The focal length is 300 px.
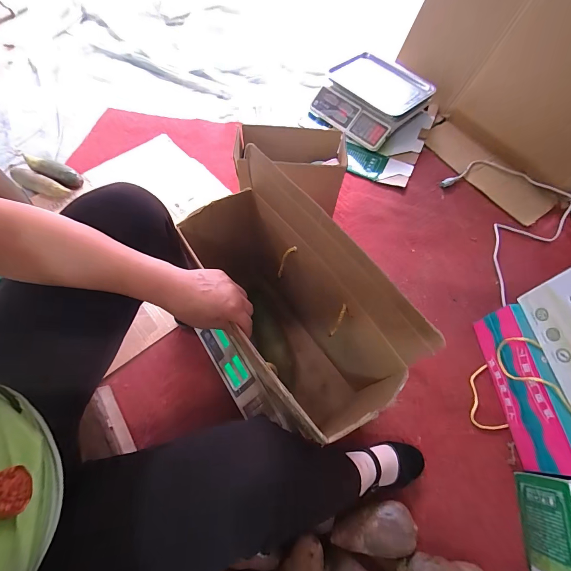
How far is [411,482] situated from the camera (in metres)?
0.63

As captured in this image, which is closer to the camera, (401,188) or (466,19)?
(401,188)

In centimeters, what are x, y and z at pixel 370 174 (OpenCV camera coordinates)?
(30.4, -39.7, 106.1)

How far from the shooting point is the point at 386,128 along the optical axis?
103.2cm

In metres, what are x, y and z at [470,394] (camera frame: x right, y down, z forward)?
(0.444, 0.261, 0.715)

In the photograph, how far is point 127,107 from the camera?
4.002 feet

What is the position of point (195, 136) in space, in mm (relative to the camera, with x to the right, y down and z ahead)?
(-324, -538, 1075)

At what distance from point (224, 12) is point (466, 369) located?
1.98 metres

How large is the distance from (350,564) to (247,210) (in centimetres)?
65.3

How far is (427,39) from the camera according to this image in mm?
1284

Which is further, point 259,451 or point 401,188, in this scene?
point 401,188

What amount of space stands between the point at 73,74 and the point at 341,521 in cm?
189.0

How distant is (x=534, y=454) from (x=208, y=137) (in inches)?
49.66

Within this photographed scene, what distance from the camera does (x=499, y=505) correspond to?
2.087 ft

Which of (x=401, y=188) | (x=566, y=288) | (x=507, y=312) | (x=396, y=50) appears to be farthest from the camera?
(x=396, y=50)

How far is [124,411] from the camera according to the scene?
0.67 metres

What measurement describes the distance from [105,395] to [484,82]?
1.49 m

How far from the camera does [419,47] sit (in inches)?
51.87

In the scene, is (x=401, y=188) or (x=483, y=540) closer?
(x=483, y=540)

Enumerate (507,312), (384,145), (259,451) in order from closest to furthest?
(259,451)
(507,312)
(384,145)

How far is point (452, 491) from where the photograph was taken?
64.8cm

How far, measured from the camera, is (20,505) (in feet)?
0.77

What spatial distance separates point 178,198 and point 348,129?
0.67 meters
